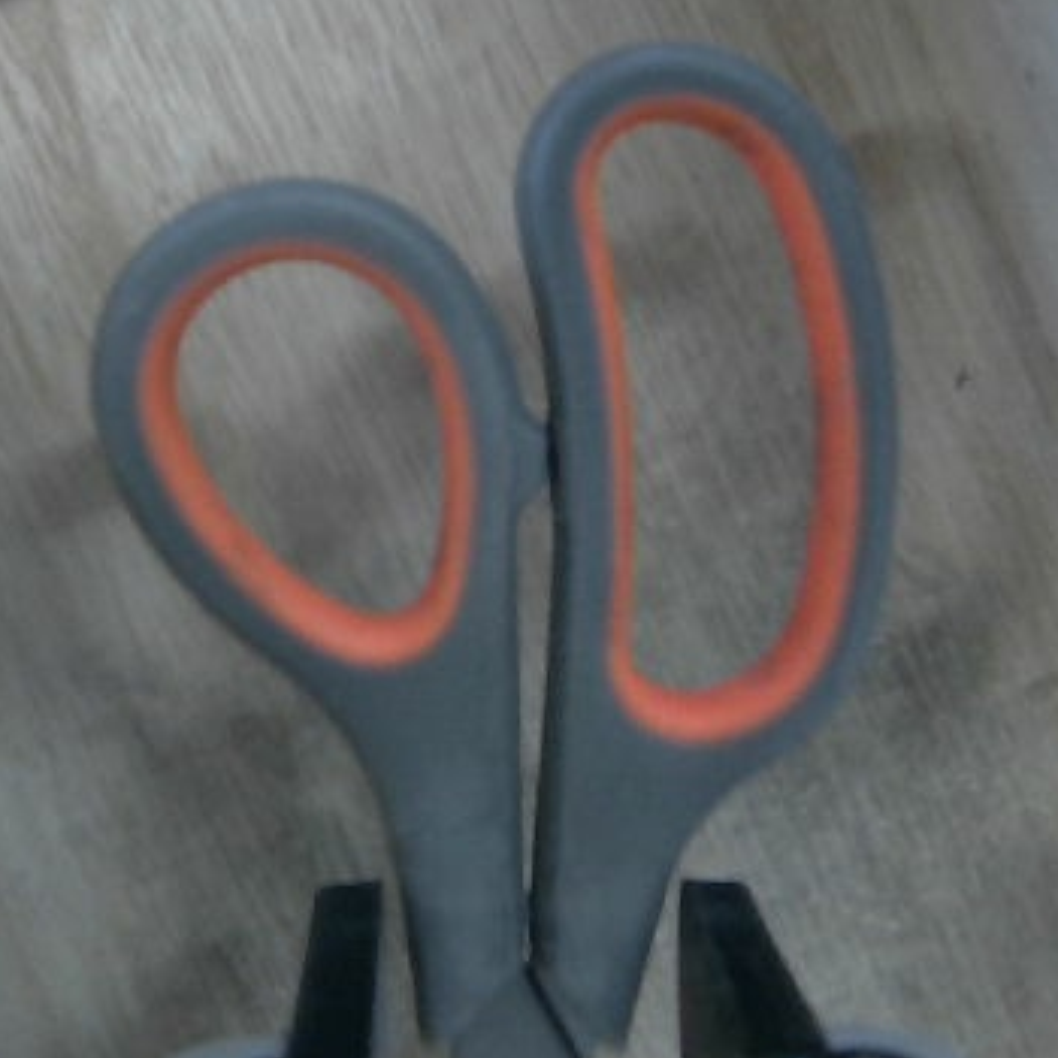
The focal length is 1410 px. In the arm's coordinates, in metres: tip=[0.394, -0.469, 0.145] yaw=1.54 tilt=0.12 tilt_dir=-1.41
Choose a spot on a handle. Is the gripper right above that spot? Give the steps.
Handle: at (624, 733)
Spot straight below the gripper: (530, 967)
Error right in the image ≈ 0.010 m
Error up in the image ≈ 0.032 m
Image right, in the arm's axes = (cos(yaw), sin(yaw)) = (cos(1.54), sin(1.54)) = (0.031, 1.000)
Image up, in the arm's axes = (-sin(yaw), cos(yaw)) = (-1.000, 0.031)
Move = error right × image right + error up × image up = 0.010 × (0.031, 1.000) + 0.032 × (-1.000, 0.031) = (-0.032, 0.011) m
Target = tip + move = (0.394, -0.469) + (-0.032, 0.011) = (0.362, -0.458) m
Length of the move = √((-0.032)² + 0.011²) = 0.034 m
Lined up (within 0.02 m)? 0.034 ≥ 0.02, so no
